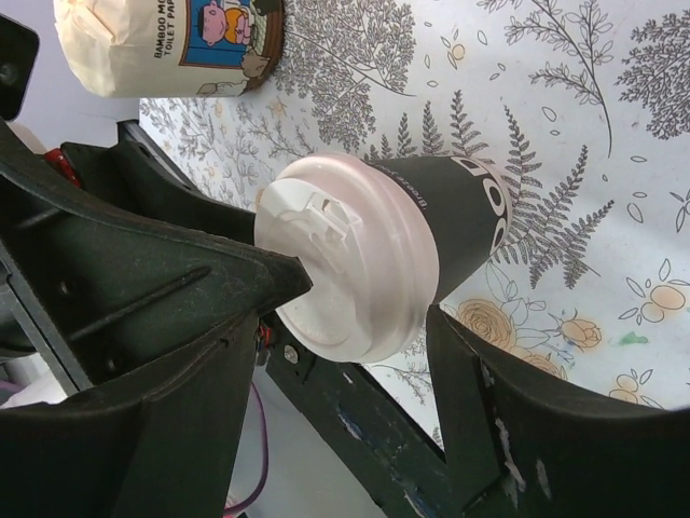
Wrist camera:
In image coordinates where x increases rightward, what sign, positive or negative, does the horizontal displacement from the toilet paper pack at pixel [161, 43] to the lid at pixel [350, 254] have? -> positive
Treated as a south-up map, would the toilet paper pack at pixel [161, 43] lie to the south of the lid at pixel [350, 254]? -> yes
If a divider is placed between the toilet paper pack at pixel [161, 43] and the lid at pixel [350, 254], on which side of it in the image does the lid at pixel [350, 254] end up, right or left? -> right
